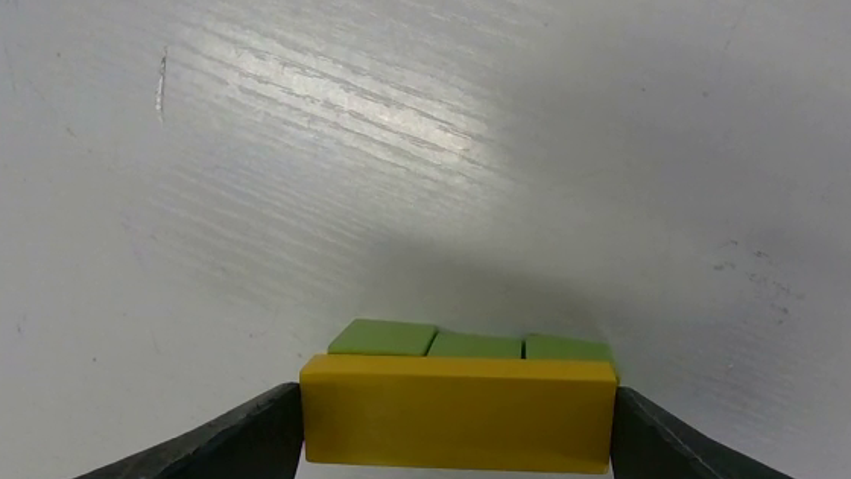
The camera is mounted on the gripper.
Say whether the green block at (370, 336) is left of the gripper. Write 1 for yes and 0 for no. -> 1
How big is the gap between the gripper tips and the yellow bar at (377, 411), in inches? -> 0.7
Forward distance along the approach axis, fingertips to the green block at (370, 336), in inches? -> 0.8
